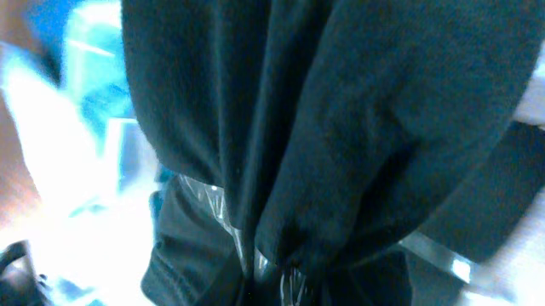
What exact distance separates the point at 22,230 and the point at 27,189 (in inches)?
3.44

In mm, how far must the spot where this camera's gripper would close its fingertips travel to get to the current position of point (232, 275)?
30

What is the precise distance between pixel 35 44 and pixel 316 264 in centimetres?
60.0

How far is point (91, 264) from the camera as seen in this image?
17.73 inches

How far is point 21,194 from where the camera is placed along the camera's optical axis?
576 mm

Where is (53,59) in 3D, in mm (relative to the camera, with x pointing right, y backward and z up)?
(-346, -436, 149)

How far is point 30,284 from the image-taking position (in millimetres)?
244

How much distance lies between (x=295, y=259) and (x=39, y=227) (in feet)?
2.179

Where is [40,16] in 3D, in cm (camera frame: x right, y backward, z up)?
(-37.9, -45.2, 22.4)

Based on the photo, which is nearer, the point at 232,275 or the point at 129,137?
the point at 232,275

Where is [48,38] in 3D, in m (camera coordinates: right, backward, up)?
(-0.355, -0.439, 0.182)

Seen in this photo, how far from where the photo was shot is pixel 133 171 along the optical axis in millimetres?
308

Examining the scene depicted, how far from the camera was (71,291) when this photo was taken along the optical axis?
0.458 m

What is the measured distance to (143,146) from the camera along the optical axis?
29.7 cm

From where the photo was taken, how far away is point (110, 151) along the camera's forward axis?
296 millimetres

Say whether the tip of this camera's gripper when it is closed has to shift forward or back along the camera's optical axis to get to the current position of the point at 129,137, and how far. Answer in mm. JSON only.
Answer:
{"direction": "forward", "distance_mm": 195}

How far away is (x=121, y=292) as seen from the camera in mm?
412

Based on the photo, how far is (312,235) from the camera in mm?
74

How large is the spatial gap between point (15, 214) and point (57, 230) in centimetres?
17.1

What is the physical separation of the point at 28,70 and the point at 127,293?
0.371 meters

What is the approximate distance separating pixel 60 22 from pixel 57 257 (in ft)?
1.343
